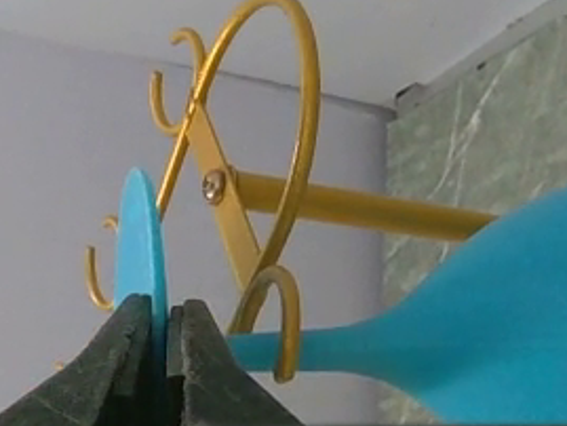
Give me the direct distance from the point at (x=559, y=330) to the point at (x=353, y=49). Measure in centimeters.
61.6 centimetres
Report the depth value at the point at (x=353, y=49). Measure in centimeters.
74.0 centimetres
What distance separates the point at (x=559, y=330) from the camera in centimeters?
14.7 centimetres
